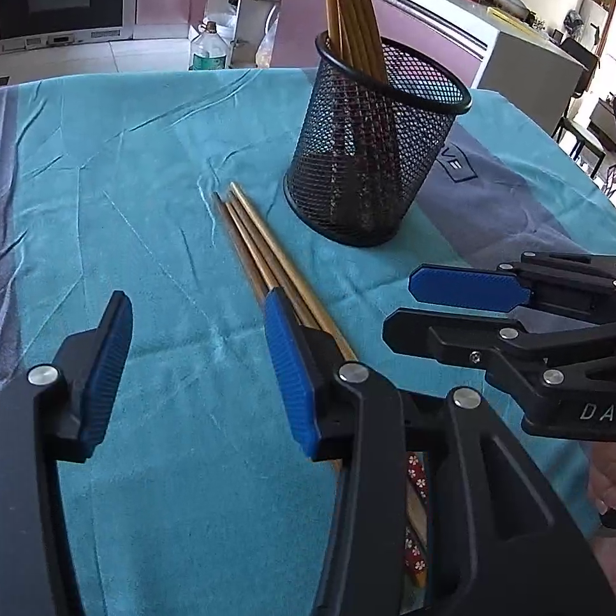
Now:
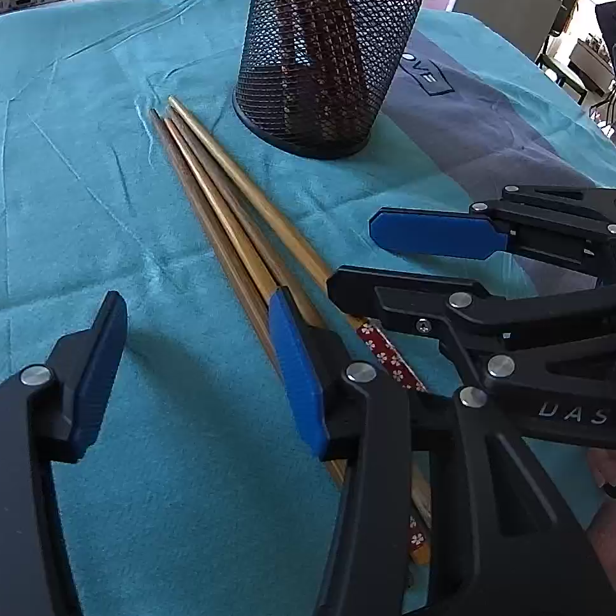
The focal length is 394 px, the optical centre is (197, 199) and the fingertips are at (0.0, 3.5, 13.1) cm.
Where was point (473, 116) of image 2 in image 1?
[492, 201]
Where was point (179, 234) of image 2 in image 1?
[239, 310]
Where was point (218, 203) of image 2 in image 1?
[271, 282]
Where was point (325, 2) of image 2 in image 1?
[375, 113]
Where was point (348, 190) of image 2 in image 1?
[380, 275]
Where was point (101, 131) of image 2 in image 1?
[169, 209]
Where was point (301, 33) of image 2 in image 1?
[351, 136]
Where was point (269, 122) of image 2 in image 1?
[316, 212]
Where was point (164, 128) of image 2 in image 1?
[225, 211]
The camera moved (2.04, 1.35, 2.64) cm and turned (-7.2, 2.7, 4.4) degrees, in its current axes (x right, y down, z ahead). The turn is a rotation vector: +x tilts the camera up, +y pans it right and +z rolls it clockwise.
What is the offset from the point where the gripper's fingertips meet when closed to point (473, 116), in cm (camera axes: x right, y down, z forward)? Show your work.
In image 1: (492, 201)
Lens distortion: too large to triangulate
Depth by eye ≈ 23.5 cm
Right of the camera ≈ 20.6 cm
Down from the camera ≈ -6.2 cm
Offset = (right, down, depth) - fingertips = (20.6, -6.2, 23.5) - (0.0, 3.5, 13.1) = (20.6, -9.7, 10.4) cm
Would the fingertips close on that exact spot? no
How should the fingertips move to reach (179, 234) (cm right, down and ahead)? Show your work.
In image 1: (239, 310)
Lens distortion: small
Corrected for the turn = (239, 310) rotated by (7.2, -2.7, -4.4) degrees = (226, 255)
Disparity in x = 226 - 179 = 47 px
Pixels from centre = 226 - 197 = 29 px
Depth = (focal length * move right - pixels from centre * move ahead) / disparity = (394 * 2.04 - 29 * 2.64) / 47 = (803.76 - 76.56) / 47 = 727.2 / 47 = 15.5 cm
Right of the camera = (x - centre x) * depth / focal length = (179 - 197) * 15.5 / 394 = -0.7 cm
Down from the camera = (y - centre y) * depth / focal length = (234 - 199) * 15.5 / 394 = 1.4 cm
Offset = (right, down, depth) - fingertips = (-0.7, 1.4, 15.5) - (0.0, 3.5, 13.1) = (-0.7, -2.1, 2.4) cm
Would the fingertips close on that exact spot? no
